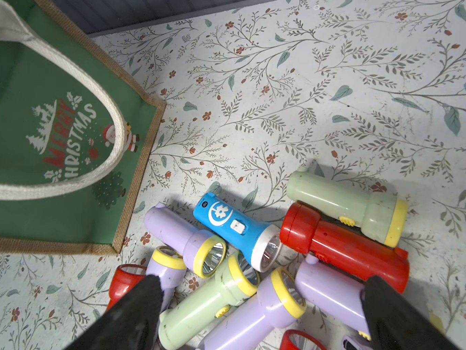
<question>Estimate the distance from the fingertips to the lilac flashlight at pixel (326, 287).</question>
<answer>Around 5.7 inches</answer>
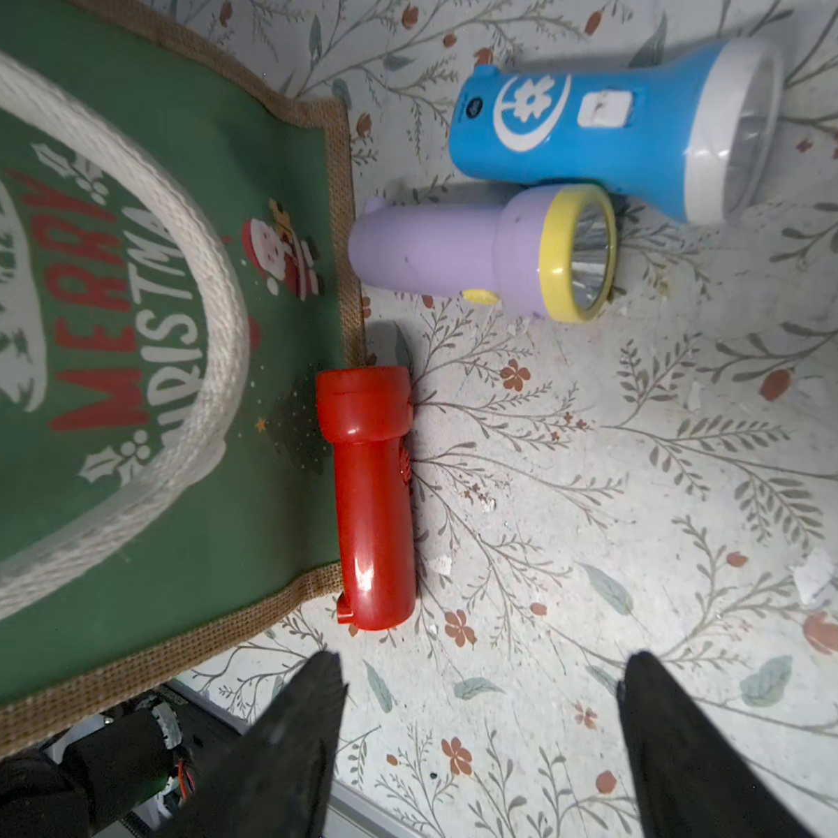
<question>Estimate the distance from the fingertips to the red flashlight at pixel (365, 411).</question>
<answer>Around 5.5 inches</answer>
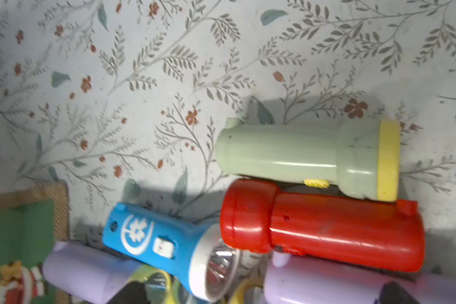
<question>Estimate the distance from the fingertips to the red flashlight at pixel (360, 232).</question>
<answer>Around 3.4 inches</answer>
